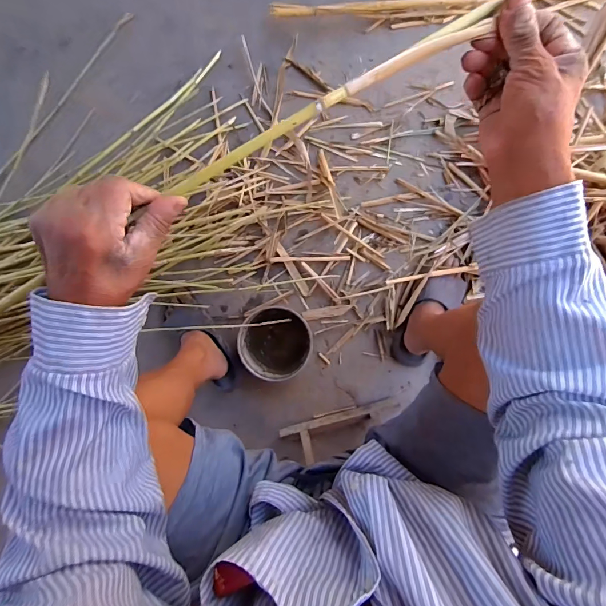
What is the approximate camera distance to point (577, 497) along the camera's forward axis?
0.791 ft

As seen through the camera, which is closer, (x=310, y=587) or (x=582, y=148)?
(x=310, y=587)

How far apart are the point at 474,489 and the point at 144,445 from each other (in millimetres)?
368

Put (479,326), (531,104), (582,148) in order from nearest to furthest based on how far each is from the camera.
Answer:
(531,104) → (479,326) → (582,148)

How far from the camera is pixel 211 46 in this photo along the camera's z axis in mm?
802

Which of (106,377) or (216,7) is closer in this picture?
(106,377)

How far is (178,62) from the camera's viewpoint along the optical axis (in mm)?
816

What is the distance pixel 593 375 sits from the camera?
11.34 inches

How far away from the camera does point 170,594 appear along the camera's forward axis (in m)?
0.337

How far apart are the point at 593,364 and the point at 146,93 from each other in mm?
981

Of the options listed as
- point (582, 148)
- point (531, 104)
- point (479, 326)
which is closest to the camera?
point (531, 104)

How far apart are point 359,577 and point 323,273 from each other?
618 millimetres

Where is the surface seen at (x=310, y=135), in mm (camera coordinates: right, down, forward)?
(16, -381, 820)

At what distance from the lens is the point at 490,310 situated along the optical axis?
34.4cm

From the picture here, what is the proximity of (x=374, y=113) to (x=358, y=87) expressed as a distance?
0.599m

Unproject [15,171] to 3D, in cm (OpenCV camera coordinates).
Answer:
(-65.0, -29.8, 81.6)

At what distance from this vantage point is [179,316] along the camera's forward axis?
836mm

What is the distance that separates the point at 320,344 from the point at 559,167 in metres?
0.621

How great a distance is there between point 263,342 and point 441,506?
57.3 cm

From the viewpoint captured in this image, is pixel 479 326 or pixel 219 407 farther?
pixel 219 407

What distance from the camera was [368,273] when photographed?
32.80 inches

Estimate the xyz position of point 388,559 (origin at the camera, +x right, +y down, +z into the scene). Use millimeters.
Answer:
(64, 194, 272)

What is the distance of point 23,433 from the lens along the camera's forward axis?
28.4cm
